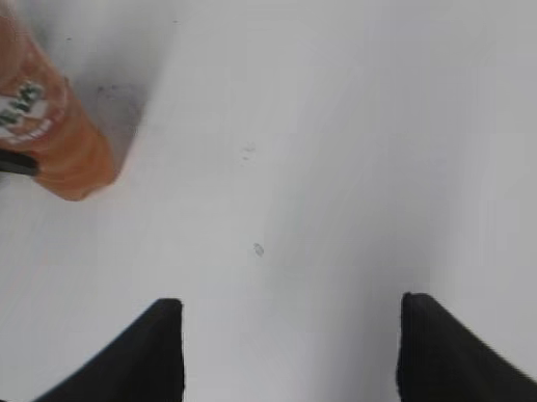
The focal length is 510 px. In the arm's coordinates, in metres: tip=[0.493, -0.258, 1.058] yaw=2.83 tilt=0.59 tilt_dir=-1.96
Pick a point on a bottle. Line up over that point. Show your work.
Bottle: at (37, 121)
Where the gripper would land: (270, 320)
Offset right in the picture ~ -0.135 m
Offset up in the picture ~ 0.116 m
Picture right, in the arm's axes = (cos(yaw), sin(yaw)) = (cos(2.83), sin(2.83)) = (-0.952, 0.307)
Picture up, in the arm's axes = (-sin(yaw), cos(yaw)) = (-0.307, -0.952)
Move = offset right * picture right + offset up * picture up = -0.135 * (-0.952, 0.307) + 0.116 * (-0.307, -0.952) = (0.093, -0.152) m
Goal = tip + move = (0.493, -0.258) + (0.093, -0.152) = (0.586, -0.410) m
Length of the move = sqrt(0.093**2 + (-0.152)**2) = 0.178 m
Lined up already (within 0.02 m)? 0.178 >= 0.02, so no
